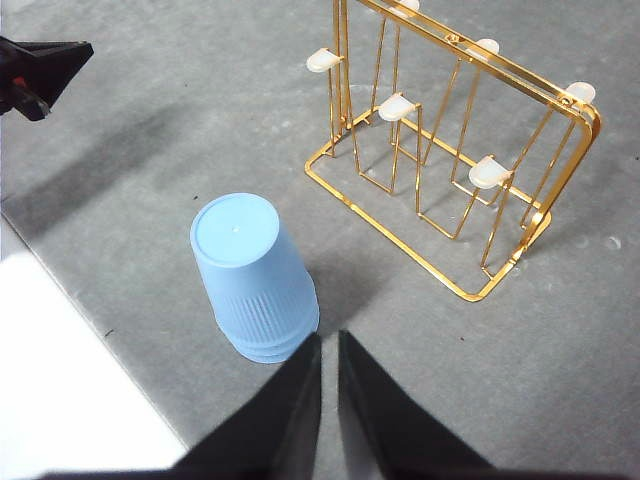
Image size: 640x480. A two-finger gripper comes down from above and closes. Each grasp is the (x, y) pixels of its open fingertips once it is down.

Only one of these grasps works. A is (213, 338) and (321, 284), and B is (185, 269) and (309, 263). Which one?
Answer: B

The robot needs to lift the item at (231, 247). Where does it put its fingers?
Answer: [[191, 292], [308, 238]]

